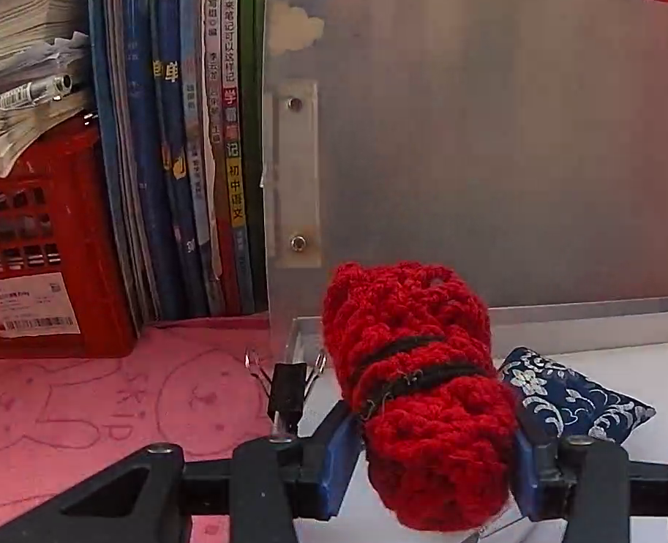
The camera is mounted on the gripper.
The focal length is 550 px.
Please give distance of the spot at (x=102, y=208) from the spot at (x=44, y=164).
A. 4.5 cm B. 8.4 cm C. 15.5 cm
A
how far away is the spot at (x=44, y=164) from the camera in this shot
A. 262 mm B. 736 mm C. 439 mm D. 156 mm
A
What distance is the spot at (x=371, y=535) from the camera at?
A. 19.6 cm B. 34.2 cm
A
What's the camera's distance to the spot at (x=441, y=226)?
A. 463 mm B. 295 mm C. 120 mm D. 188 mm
B
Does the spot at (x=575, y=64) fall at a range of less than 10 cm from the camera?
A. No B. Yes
A
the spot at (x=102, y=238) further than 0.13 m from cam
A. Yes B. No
A
